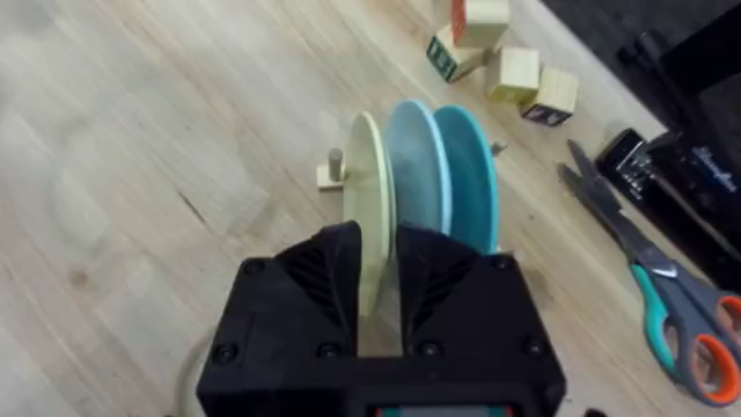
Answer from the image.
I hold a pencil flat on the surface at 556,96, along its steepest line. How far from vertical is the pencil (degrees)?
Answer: 87°
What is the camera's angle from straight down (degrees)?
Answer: 10°
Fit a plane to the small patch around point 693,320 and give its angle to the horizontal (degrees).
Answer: 9°
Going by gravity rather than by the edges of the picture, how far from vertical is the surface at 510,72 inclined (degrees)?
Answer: 86°
